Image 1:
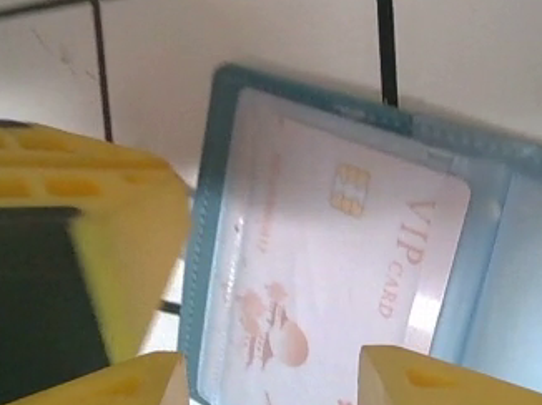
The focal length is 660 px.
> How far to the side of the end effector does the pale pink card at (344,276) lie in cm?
2.0 to the right
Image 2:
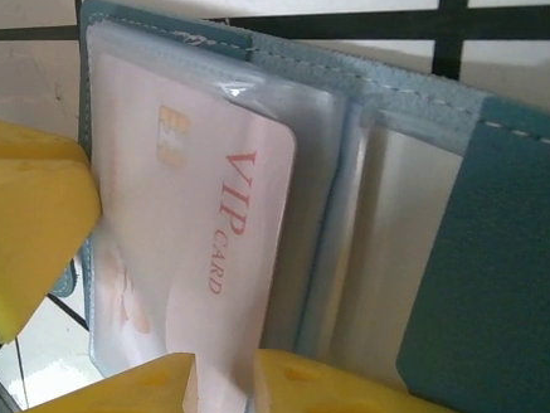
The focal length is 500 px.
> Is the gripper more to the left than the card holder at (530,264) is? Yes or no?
Yes.
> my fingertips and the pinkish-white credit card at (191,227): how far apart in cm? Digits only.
2.9
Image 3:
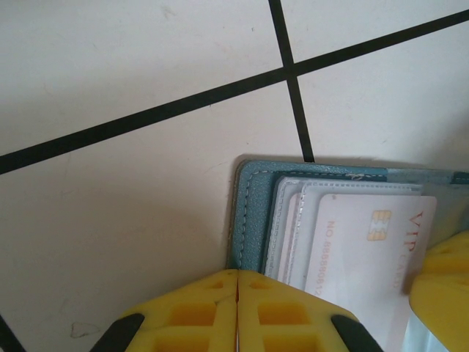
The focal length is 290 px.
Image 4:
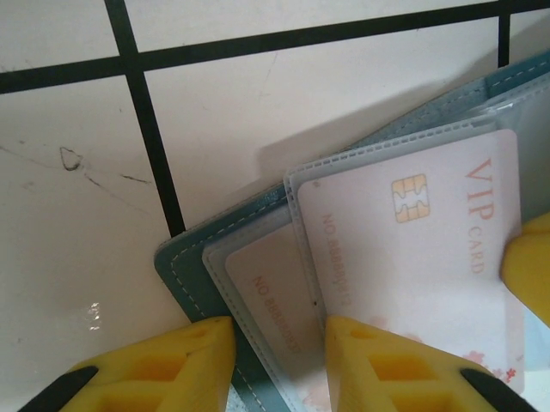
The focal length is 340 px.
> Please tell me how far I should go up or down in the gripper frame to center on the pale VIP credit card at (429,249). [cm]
2.3 up
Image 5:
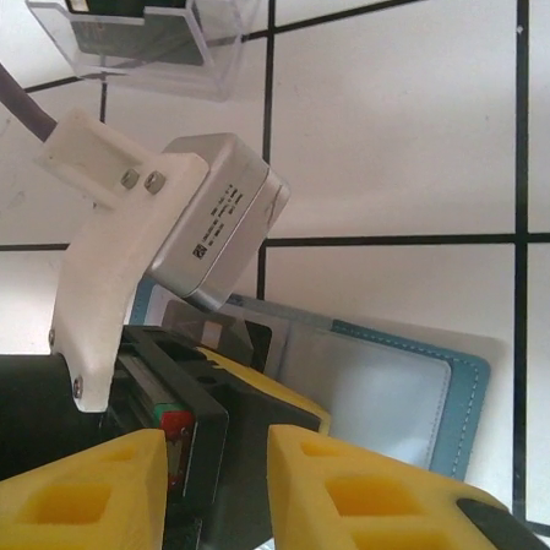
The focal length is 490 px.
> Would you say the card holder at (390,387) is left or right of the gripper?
right
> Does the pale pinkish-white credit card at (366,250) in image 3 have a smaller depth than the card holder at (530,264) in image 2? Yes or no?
No.
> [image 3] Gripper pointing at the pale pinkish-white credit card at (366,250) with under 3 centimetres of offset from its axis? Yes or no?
No.
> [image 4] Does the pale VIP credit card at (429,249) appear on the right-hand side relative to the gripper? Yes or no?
Yes.
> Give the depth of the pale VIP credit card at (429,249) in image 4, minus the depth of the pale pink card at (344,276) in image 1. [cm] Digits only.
-7.5
